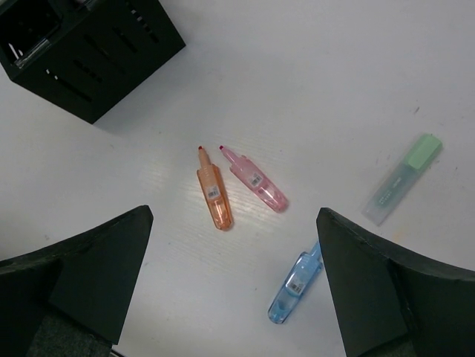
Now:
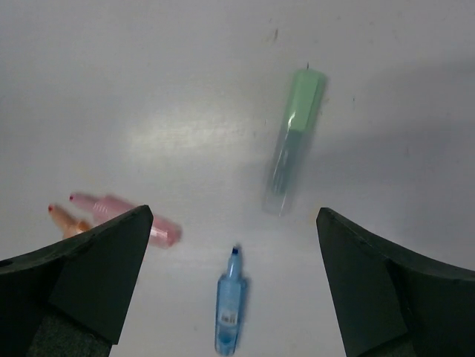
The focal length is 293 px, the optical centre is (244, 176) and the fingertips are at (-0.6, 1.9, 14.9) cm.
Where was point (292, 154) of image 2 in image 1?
[402, 182]
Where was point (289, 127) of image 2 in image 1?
[407, 163]
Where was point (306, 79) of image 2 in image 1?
[431, 140]
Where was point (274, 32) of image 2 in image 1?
[416, 108]
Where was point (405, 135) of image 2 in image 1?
out of view
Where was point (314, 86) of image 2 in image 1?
[435, 146]
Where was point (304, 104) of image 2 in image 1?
[423, 154]
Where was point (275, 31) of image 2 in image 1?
[417, 108]
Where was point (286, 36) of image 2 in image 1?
[424, 112]
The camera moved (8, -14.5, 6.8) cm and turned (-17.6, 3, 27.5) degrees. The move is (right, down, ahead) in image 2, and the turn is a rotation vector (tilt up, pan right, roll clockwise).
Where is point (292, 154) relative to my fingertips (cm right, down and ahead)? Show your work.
Match in image 1: (402, 182)
Lens distortion: small
Without the rotation = (402, 182) rotated by (17.6, -3, -27.5) degrees = (357, 18)
Disparity in y = 18 − 154 = -136 px
Pixels from centre = 18 − 176 = -158 px
Depth = (focal length × move down − pixels from centre × move ahead) / disparity = (293 × (-14.5) − (-158) × 6.8) / (-136) = (-4248.5 − (-1074.4)) / (-136) = -3174.1 / (-136) = 23.3 cm
Right of the camera = (x − centre x) × depth / focal length = (292 − 244) × 23.3 / 293 = 3.8 cm
Down from the camera = (y − centre y) × depth / focal length = (154 − 176) × 23.3 / 293 = -1.7 cm
From the fingertips = (right, down, depth) − fingertips = (3.8, -1.7, 23.3) − (-0.6, 1.9, 14.9) = (4.4, -3.6, 8.4) cm
Between the fingers? no
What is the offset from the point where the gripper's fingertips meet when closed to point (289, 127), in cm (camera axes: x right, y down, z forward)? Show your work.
Match in image 1: (407, 163)
Lens distortion: small
Without the rotation = (407, 163) rotated by (17.6, -3, -27.5) degrees = (355, -5)
Disparity in y = -5 − 127 = -132 px
Pixels from centre = -5 − 176 = -181 px
Depth = (focal length × move down − pixels from centre × move ahead) / disparity = (293 × (-14.5) − (-181) × 6.8) / (-132) = (-4248.5 − (-1230.8)) / (-132) = -3017.7 / (-132) = 22.9 cm
Right of the camera = (x − centre x) × depth / focal length = (289 − 244) × 22.9 / 293 = 3.5 cm
Down from the camera = (y − centre y) × depth / focal length = (127 − 176) × 22.9 / 293 = -3.8 cm
From the fingertips = (right, down, depth) − fingertips = (3.5, -3.8, 22.9) − (-0.6, 1.9, 14.9) = (4.1, -5.7, 8.0) cm
Between the fingers? no
